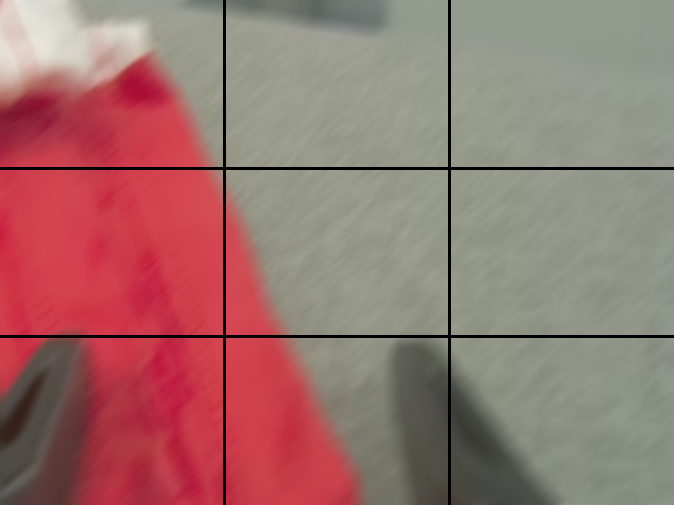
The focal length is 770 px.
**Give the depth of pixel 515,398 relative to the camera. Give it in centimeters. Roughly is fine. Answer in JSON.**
{"estimate_cm": 13}

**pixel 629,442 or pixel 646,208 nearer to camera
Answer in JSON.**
{"estimate": "pixel 629,442"}

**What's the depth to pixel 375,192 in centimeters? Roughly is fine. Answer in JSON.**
{"estimate_cm": 16}

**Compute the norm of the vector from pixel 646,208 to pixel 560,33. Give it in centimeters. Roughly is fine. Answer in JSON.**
{"estimate_cm": 35}

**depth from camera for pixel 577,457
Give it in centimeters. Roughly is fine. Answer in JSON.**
{"estimate_cm": 12}

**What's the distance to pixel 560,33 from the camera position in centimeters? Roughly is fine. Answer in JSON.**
{"estimate_cm": 49}

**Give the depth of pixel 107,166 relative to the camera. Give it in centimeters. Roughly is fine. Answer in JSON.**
{"estimate_cm": 15}

